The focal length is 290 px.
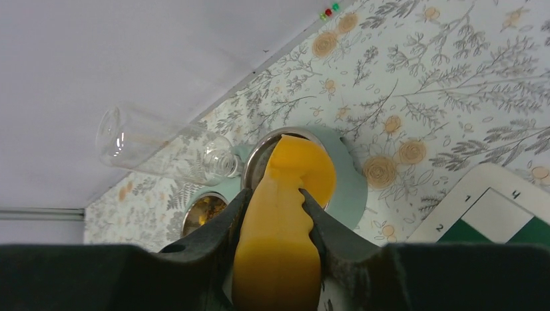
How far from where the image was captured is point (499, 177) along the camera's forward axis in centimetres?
25.5

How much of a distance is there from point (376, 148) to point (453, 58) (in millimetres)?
121

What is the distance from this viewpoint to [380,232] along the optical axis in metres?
0.311

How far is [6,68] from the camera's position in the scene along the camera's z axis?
0.405m

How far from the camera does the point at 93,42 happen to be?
39.7 cm

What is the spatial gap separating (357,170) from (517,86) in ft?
0.555

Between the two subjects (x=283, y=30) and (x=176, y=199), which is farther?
(x=176, y=199)

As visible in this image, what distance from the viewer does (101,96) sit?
49.1 centimetres

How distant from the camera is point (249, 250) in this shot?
0.252ft

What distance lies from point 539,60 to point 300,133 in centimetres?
22.9

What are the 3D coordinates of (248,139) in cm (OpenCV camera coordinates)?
(-4.3, -2.5, 47.2)

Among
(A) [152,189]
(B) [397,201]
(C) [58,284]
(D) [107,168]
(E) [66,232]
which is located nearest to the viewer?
(C) [58,284]

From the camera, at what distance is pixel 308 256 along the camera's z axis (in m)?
0.076

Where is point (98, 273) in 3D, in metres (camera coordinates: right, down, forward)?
(-0.020, 0.013, 0.032)

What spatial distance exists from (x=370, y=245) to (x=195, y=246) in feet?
0.155

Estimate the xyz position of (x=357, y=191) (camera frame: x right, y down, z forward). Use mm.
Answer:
(92, 40, 319)

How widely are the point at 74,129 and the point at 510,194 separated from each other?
2.198 feet

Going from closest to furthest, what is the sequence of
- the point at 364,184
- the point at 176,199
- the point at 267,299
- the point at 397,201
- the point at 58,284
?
the point at 58,284, the point at 267,299, the point at 397,201, the point at 364,184, the point at 176,199

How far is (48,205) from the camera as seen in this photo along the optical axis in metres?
0.823

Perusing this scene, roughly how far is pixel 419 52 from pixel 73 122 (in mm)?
582

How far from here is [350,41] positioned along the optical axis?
38.6 centimetres

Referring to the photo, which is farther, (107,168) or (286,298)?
(107,168)
